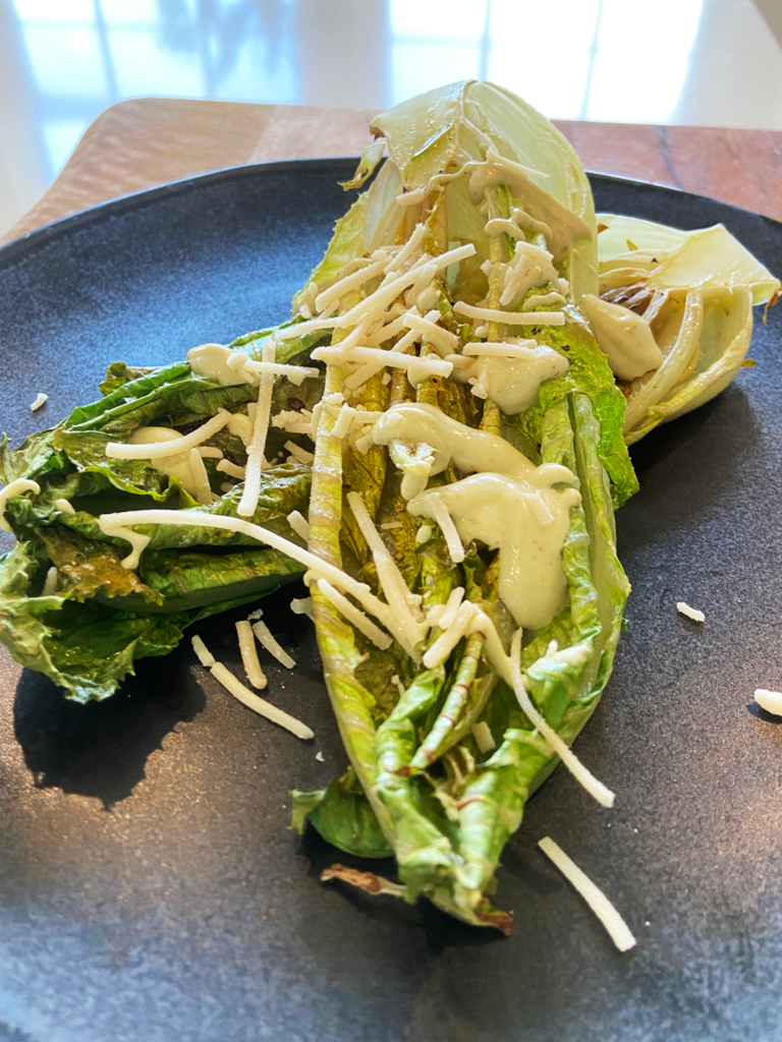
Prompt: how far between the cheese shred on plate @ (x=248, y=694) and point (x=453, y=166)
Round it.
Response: 14 cm

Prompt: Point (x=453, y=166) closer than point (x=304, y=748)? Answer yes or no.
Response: no

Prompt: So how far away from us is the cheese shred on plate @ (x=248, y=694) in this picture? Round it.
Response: 20 cm

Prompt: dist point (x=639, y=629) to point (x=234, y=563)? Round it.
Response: 8 cm

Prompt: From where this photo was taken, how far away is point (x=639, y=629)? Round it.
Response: 22 cm

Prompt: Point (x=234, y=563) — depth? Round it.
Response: 21 cm

